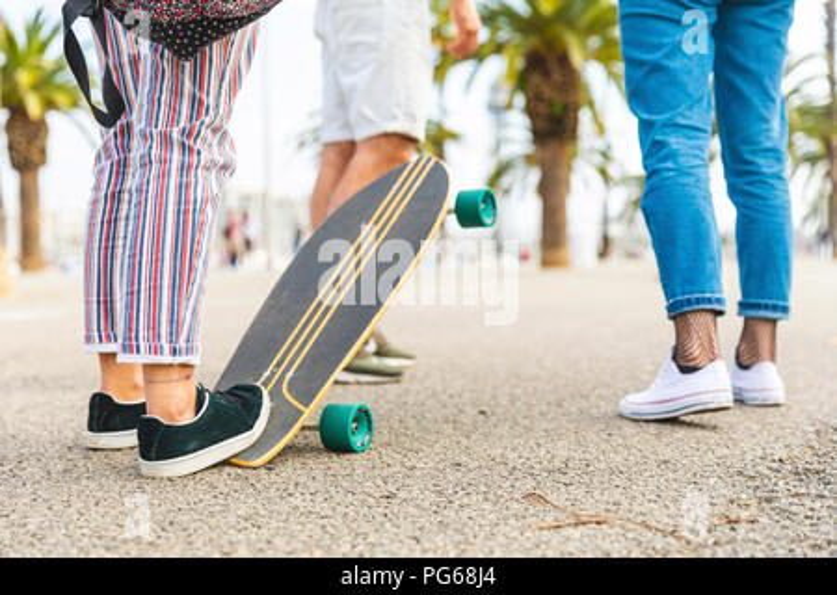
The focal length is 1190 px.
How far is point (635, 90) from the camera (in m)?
2.67
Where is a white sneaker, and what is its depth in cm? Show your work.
Pixel: (681, 393)
Edge pixels: (620, 408), (728, 382)
Size in pixels = √((728 − 620)² + (408 − 382)²) = 111 px
Real size ≈ 23.6 cm
Distance = focal length × real size / size in pixels = 1190 × 23.6 / 111 = 253.0 cm
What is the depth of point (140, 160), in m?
2.23
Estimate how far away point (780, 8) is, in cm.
275.1
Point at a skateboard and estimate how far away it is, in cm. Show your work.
Pixel: (343, 304)
Edge pixels: (235, 463), (436, 158)
Size in pixels = √((436 − 235)² + (463 − 158)²) = 365 px
Real size ≈ 78.4 cm
Distance = focal length × real size / size in pixels = 1190 × 78.4 / 365 = 255.6 cm
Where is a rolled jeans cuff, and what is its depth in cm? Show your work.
Pixel: (696, 304)
Edge pixels: (666, 305), (726, 302)
Size in pixels = √((726 − 666)² + (305 − 302)²) = 60 px
Real size ≈ 12.8 cm
Distance = focal length × real size / size in pixels = 1190 × 12.8 / 60 = 253.9 cm
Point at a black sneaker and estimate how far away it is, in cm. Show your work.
Pixel: (203, 432)
Edge pixels: (140, 462), (268, 400)
Size in pixels = √((268 − 140)² + (462 − 400)²) = 142 px
Real size ≈ 26.5 cm
Distance = focal length × real size / size in pixels = 1190 × 26.5 / 142 = 222.1 cm
